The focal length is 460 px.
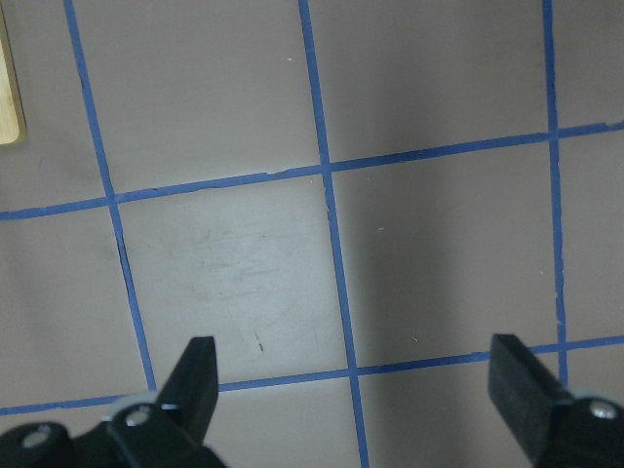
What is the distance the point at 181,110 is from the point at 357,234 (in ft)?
0.760

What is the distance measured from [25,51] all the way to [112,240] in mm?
219

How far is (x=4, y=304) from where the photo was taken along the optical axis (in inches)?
21.05

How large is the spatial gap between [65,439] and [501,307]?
1.626 ft

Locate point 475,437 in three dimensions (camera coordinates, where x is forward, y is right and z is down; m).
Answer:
(0.548, 0.187, 0.247)

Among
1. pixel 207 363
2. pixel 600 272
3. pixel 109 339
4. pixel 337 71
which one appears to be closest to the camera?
pixel 207 363

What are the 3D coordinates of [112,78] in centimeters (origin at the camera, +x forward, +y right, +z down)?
(48.3, -22.1, -16.4)

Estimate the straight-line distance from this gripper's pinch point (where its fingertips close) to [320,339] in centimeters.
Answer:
38.2

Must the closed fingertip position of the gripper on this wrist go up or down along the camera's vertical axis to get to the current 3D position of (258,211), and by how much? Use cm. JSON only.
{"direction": "up", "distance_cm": 6.2}

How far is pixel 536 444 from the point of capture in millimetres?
110

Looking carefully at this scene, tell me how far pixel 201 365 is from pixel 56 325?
50.2cm

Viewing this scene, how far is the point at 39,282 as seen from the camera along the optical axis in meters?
0.528

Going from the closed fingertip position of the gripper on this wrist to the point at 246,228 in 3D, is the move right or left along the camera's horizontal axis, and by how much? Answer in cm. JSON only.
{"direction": "left", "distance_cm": 9.4}

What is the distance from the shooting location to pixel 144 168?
0.500 metres

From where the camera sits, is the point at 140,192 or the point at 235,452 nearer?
the point at 140,192

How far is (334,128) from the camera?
0.485 meters

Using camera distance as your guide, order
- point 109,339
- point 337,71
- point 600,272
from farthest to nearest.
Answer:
point 109,339 → point 600,272 → point 337,71

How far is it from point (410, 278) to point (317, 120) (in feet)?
0.665

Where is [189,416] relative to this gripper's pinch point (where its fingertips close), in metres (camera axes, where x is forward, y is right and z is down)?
(-0.044, -0.044, 0.008)

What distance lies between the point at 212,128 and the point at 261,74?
0.255 ft

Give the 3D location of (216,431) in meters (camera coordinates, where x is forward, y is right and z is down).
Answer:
(0.558, -0.126, 0.244)

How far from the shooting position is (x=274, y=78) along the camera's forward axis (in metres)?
0.478

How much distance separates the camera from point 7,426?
22.24 inches

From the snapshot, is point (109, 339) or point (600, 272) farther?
point (109, 339)

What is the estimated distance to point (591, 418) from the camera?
9.5cm

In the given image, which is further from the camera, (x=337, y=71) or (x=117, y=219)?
(x=117, y=219)

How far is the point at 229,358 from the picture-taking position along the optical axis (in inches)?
21.21
